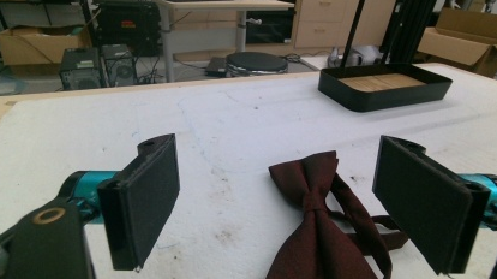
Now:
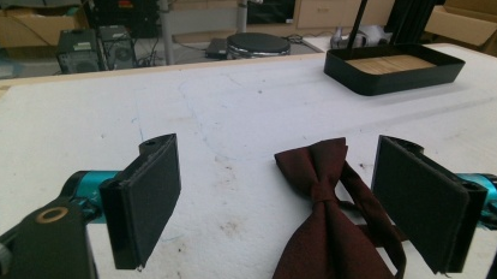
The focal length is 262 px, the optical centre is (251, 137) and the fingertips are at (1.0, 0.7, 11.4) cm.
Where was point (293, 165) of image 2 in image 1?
[286, 177]
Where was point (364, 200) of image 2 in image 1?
[353, 210]
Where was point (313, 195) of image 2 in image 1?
[304, 205]
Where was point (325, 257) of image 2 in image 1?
[315, 264]
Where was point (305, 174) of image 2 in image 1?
[297, 185]
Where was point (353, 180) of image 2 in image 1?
[344, 192]
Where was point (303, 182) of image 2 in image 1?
[295, 192]
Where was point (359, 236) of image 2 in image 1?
[347, 243]
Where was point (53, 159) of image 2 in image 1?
[56, 170]
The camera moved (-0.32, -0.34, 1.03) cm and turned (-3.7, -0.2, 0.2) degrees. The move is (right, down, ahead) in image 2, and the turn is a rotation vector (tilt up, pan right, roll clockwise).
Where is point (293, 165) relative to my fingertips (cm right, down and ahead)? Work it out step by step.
Match in image 1: (286, 177)
Lens distortion: small
With the camera's turn undone = (286, 177) rotated by (3.7, 0.2, -0.2) degrees = (287, 160)
Disparity in x = 287 - 293 = -6 px, too small to triangulate
Estimated depth ≈ 19.7 cm
Right of the camera = (x - centre x) * depth / focal length = (293 - 251) * 19.7 / 262 = 3.2 cm
Down from the camera = (y - centre y) * depth / focal length = (165 - 137) * 19.7 / 262 = 2.1 cm
Offset = (right, down, depth) - fingertips = (3.2, 2.1, 19.7) - (1.0, 0.7, 11.4) = (2.2, 1.4, 8.3) cm
Between the fingers? no
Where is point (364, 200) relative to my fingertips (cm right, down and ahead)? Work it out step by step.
Match in image 1: (353, 210)
Lens distortion: small
With the camera's turn undone = (353, 210) rotated by (3.7, 0.2, -0.2) degrees = (353, 192)
Disparity in x = 353 - 364 = -11 px
Pixels from centre = 353 - 251 = 102 px
Depth = (focal length * move right - pixels from centre * move ahead) / disparity = (262 * (-0.32) - 102 * 1.03) / (-11) = (-83.84 - 105.06) / (-11) = -188.9 / (-11) = 17.2 cm
Right of the camera = (x - centre x) * depth / focal length = (364 - 251) * 17.2 / 262 = 7.4 cm
Down from the camera = (y - centre y) * depth / focal length = (200 - 137) * 17.2 / 262 = 4.1 cm
Offset = (right, down, depth) - fingertips = (7.4, 4.1, 17.2) - (1.0, 0.7, 11.4) = (6.4, 3.4, 5.8) cm
Between the fingers? no
